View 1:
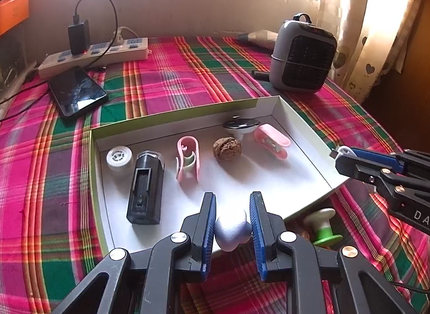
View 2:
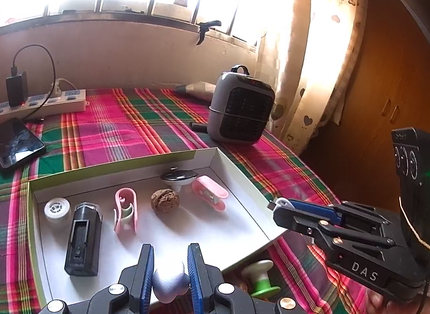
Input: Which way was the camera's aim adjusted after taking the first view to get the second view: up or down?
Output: up
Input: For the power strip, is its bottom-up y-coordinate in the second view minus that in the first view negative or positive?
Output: negative
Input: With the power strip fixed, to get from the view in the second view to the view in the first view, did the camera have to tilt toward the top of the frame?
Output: no
